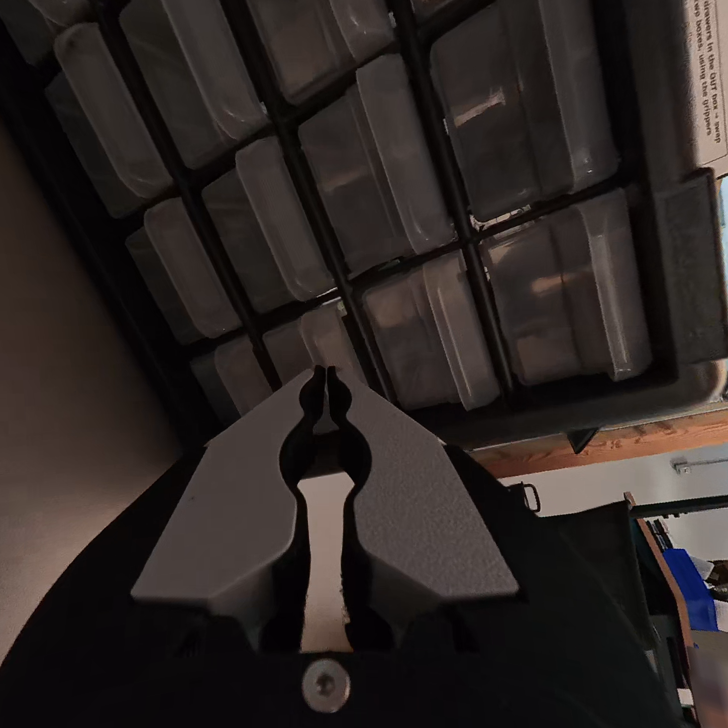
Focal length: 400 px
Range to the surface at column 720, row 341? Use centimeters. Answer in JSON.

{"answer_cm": 12.4}

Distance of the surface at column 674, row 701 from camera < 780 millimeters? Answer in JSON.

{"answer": false}

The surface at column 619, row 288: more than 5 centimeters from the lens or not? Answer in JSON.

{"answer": true}

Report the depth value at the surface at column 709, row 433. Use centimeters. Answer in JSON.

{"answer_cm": 256.4}

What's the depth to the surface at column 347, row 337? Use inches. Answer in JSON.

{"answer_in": 6.4}

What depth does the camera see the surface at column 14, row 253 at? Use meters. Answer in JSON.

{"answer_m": 0.152}

